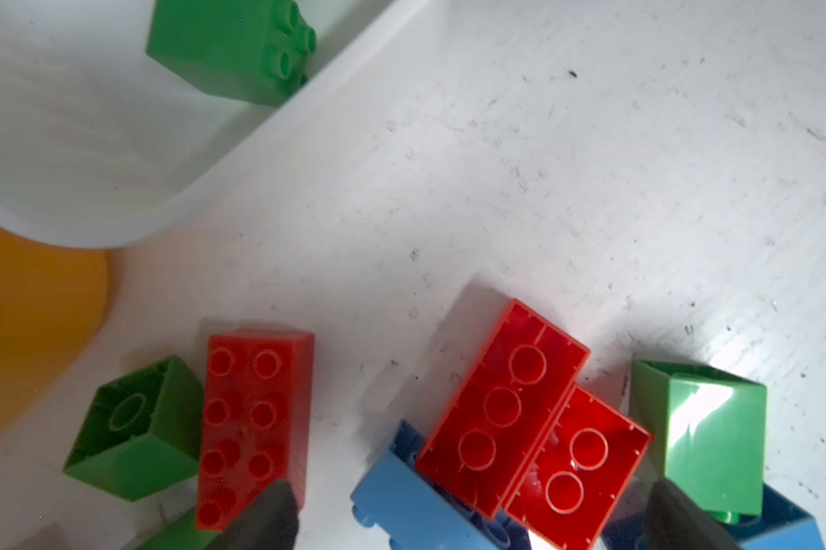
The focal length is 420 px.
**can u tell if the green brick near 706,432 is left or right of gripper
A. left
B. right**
B.

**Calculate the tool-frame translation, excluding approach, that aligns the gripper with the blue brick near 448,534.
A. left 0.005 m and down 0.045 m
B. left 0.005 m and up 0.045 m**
A.

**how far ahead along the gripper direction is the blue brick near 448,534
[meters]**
0.021 m

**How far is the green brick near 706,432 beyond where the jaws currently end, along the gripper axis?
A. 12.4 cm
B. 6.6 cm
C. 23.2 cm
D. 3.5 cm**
D.

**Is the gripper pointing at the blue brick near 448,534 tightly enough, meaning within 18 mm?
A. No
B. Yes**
A.

